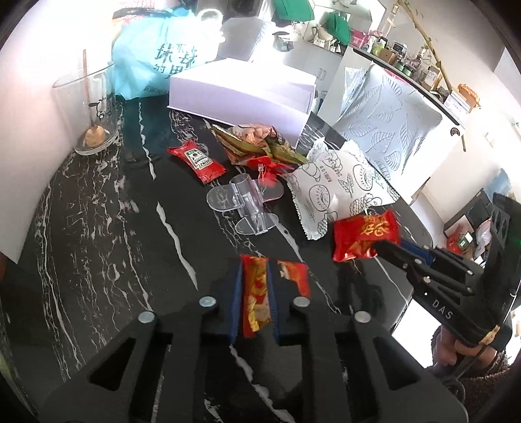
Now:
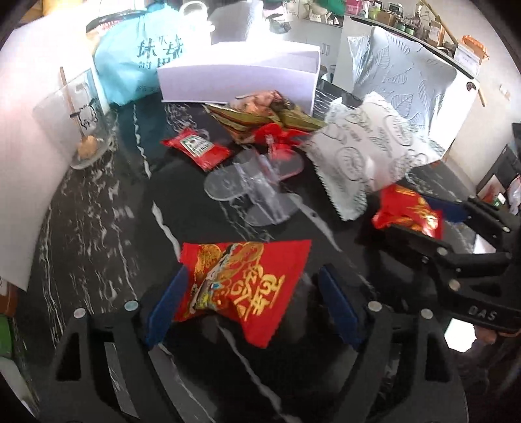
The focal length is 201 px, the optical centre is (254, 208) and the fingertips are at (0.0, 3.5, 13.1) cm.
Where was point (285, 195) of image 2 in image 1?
[266, 214]
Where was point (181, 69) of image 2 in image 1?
[194, 83]
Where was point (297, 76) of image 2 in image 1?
[292, 114]
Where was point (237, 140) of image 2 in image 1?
[232, 161]
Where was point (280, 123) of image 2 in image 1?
[270, 154]
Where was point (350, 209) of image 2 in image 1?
[314, 231]
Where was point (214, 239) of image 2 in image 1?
[209, 240]
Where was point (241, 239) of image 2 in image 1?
[229, 244]
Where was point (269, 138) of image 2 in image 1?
[260, 167]
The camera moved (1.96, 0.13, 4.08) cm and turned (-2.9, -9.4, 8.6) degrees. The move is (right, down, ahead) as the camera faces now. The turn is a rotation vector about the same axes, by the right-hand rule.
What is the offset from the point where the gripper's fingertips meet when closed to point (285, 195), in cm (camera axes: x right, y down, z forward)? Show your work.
Match in image 1: (266, 214)
Lens distortion: too large to triangulate
Estimated depth ≈ 14.9 cm
Right of the camera = (x − centre x) × depth / focal length = (285 − 254) × 14.9 / 201 = 2.3 cm
Down from the camera = (y − centre y) × depth / focal length = (195 − 208) × 14.9 / 201 = -1.0 cm
Offset = (right, down, depth) − fingertips = (2.3, -1.0, 14.9) − (0.0, 3.5, 13.1) = (2.3, -4.5, 1.8) cm
Between the fingers? no
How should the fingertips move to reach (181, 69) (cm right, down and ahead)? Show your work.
Match in image 1: (194, 83)
Lens distortion: large, but it has little effect on this depth
Without the rotation = (194, 83) rotated by (2.9, 9.4, -8.6) degrees = (209, 82)
Parallax in x = 209 − 181 = 28 px
Pixels from centre = 209 − 254 = -45 px
Depth = (focal length × move right − pixels from centre × move ahead) / parallax = (201 × 1.96 − (-45) × 4.08) / 28 = (393.96 − (-183.6)) / 28 = 577.56 / 28 = 20.6 cm
Right of the camera ≈ -9.6 cm
Down from the camera ≈ -18.5 cm
Offset = (right, down, depth) − fingertips = (-9.6, -18.5, 20.6) − (0.0, 3.5, 13.1) = (-9.6, -22.0, 7.5) cm
Between the fingers? no
